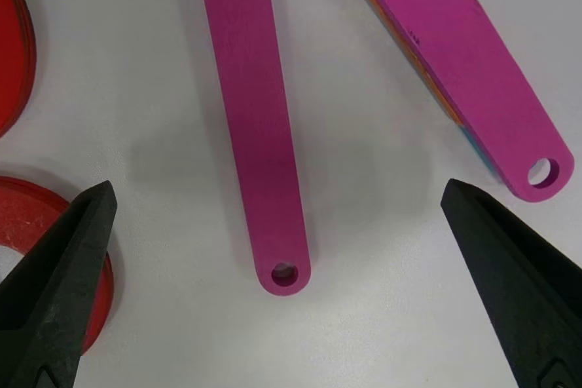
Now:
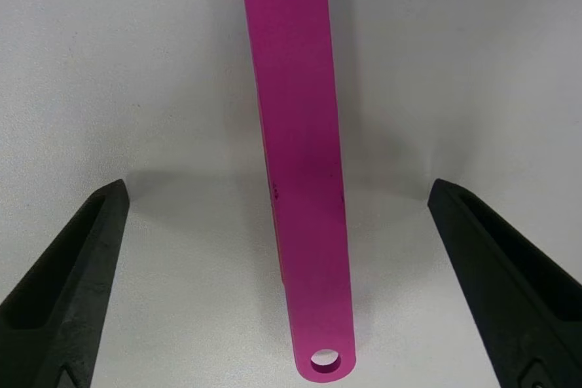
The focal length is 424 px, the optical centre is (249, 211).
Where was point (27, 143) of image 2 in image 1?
[185, 70]
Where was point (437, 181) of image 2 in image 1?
on the gripper
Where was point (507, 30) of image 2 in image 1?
out of view
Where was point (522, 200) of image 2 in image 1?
out of view
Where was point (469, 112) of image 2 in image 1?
out of view
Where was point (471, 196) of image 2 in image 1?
on the gripper
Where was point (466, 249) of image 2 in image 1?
on the gripper
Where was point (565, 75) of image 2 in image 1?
out of view
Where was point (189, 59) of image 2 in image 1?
out of view
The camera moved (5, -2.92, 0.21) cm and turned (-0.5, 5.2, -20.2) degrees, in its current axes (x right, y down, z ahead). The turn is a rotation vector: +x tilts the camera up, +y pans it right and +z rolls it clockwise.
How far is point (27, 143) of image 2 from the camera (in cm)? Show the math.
Same point in image 1: (185, 70)
Lens distortion: small
With the camera's turn undone = (185, 70) rotated by (0.5, -5.2, 20.2) degrees = (200, 44)
Disparity in x = 200 − 27 = 173 px
Pixels from centre = 200 − 249 = -49 px
Depth = (focal length × move right − pixels from centre × move ahead) ÷ disparity = (424 × 5 − (-49) × 0.21) ÷ 173 = (2120 − (-10.29)) ÷ 173 = 2130.29 ÷ 173 = 12.3 cm
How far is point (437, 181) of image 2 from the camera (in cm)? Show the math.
Same point in image 1: it moves with the camera, so can't triangulate
Estimated depth ≈ 12.1 cm
